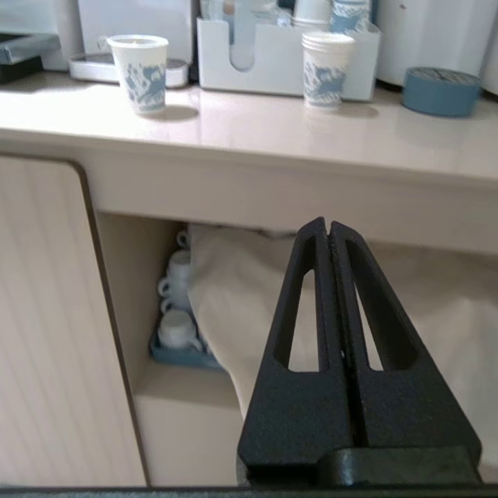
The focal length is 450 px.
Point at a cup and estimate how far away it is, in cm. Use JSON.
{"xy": [139, 49], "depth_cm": 55.2}
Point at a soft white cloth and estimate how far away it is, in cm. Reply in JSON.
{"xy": [486, 305], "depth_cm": 76.0}
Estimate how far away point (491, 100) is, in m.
0.804
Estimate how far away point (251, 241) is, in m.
0.866
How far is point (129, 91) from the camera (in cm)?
58.4
